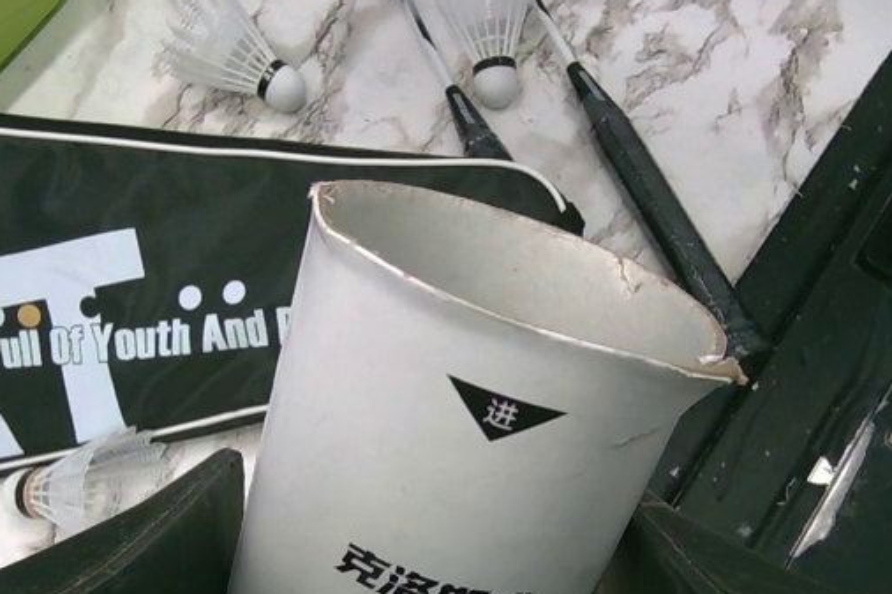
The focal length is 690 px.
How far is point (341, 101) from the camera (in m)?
0.433
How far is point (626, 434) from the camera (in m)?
0.090
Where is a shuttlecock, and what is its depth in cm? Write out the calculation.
Location: (217, 50)
Edges: (199, 85), (262, 33)
Span in the image = sqrt((262 - 199)**2 + (85 - 33)**2) = 82 px
Actual span ~ 5.0 cm
Depth = focal length * actual span / span in the image = 690 * 5.0 / 82 = 42.1 cm
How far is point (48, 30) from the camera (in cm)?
45.7
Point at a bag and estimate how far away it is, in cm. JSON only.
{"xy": [87, 279], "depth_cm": 34.5}
